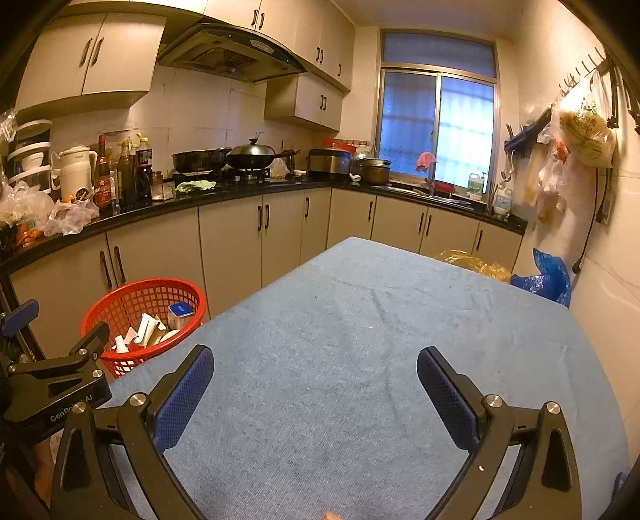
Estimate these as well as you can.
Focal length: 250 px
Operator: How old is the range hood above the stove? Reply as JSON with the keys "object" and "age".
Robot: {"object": "range hood", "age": "can't tell from the photo"}
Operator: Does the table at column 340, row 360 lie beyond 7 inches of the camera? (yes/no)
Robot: Yes
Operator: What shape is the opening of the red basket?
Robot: Round, like a circle.
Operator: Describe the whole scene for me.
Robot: This is a kitchen with pale cabinets and a dark countertop that holds pots, bottles and a stove beneath a range hood. There is a window above the sink, and plastic bags hang on the wall to the right. In front is a blue-covered surface with a red basket beside it, and dark gripper jaws show at the bottom of the view.
